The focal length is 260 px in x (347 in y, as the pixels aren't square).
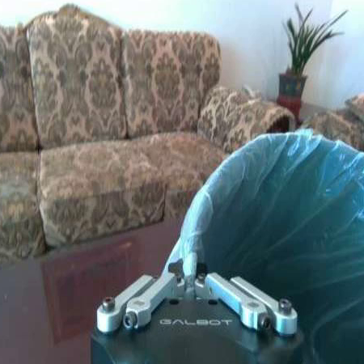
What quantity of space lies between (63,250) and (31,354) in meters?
0.639

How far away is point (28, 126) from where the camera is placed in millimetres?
1491

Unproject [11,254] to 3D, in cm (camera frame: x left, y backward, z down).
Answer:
(69.1, -103.7, 21.9)

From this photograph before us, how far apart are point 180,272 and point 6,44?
1.653 m

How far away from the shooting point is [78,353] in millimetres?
537

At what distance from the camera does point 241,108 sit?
5.506 feet

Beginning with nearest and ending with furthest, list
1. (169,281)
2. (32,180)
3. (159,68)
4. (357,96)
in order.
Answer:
(169,281), (32,180), (357,96), (159,68)

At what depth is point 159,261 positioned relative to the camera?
30.32 inches

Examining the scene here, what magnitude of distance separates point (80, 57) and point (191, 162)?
826 mm

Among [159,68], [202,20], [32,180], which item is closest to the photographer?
[32,180]

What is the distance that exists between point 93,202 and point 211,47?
128.4 cm

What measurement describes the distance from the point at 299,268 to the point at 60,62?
161.2cm

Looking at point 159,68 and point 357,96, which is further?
point 159,68

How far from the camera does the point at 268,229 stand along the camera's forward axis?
0.276 meters

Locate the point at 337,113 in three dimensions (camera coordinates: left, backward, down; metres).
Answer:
(-0.873, -1.499, -0.288)

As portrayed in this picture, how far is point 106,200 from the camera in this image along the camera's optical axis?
1168 millimetres

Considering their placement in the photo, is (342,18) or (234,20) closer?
(234,20)

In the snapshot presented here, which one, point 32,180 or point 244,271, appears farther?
point 32,180

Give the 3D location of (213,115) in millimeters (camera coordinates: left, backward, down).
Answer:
(-216, -1852, -352)

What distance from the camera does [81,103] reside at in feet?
5.239

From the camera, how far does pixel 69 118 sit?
157.6 centimetres

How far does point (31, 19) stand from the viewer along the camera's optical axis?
5.185 ft

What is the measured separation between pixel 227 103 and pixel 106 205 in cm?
100.8
